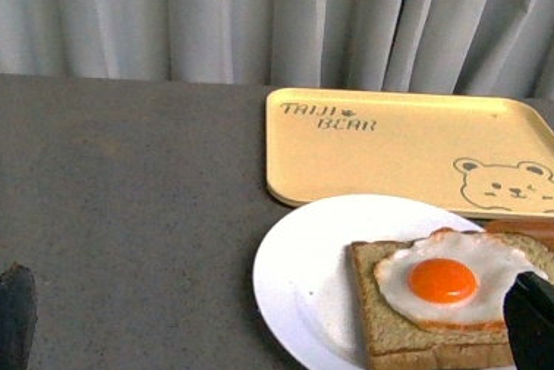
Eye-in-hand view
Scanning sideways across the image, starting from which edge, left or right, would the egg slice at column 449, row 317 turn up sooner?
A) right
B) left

A) right

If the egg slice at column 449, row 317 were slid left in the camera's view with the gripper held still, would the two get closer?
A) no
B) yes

B) yes

